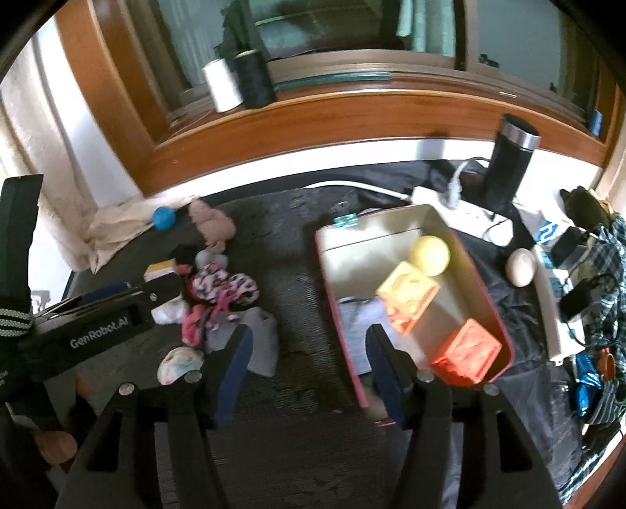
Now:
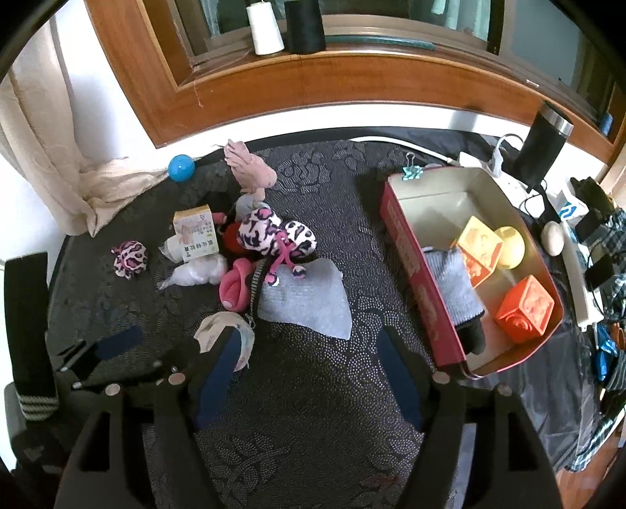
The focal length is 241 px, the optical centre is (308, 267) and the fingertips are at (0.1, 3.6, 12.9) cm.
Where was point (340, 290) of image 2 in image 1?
[266, 335]
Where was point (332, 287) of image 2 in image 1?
[255, 334]
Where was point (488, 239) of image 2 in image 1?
[419, 284]
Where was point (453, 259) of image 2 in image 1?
[367, 309]
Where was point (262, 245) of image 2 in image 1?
[210, 295]
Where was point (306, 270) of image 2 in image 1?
[238, 318]
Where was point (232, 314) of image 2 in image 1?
[189, 349]
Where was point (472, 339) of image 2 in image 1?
[377, 386]
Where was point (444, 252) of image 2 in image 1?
[358, 303]
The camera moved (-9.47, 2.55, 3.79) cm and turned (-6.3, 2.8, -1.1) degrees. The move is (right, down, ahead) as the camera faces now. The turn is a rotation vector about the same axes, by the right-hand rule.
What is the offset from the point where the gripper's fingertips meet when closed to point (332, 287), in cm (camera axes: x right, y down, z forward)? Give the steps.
In image 1: (255, 334)
Lens distortion: small
Without the rotation = (255, 334) rotated by (6.3, -2.8, 1.1) degrees = (243, 306)
Parallax in x = 243 − 332 = -89 px
Pixels from centre = 243 − 308 = -65 px
Depth = (focal length × move right − pixels from centre × move ahead) / parallax = (241 × (-9.47) − (-65) × 3.79) / (-89) = (-2282.27 − (-246.35)) / (-89) = -2035.92 / (-89) = 22.9 cm
Right of the camera = (x − centre x) × depth / focal length = (332 − 308) × 22.9 / 241 = 2.3 cm
Down from the camera = (y − centre y) × depth / focal length = (287 − 267) × 22.9 / 241 = 1.9 cm
From the fingertips = (right, down, depth) − fingertips = (2.3, 1.9, 22.9) − (0.1, 3.6, 12.9) = (2.2, -1.7, 10.0) cm
Between the fingers? no
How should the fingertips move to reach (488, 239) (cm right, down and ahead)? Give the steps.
In image 1: (419, 284)
Lens distortion: too large to triangulate
Depth ≈ 21.6 cm
Right of the camera ≈ 20.6 cm
Down from the camera ≈ -3.1 cm
From the fingertips = (right, down, depth) − fingertips = (20.6, -3.1, 21.6) − (0.1, 3.6, 12.9) = (20.5, -6.7, 8.7) cm
Between the fingers? no
